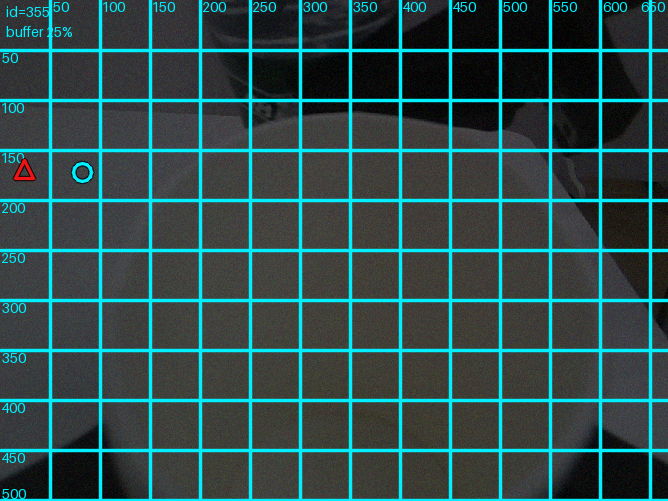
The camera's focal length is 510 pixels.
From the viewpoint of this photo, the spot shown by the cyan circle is 421 millimetres away.
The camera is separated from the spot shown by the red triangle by 419 millimetres.
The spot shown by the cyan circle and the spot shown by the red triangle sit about 46 millimetres from each other.
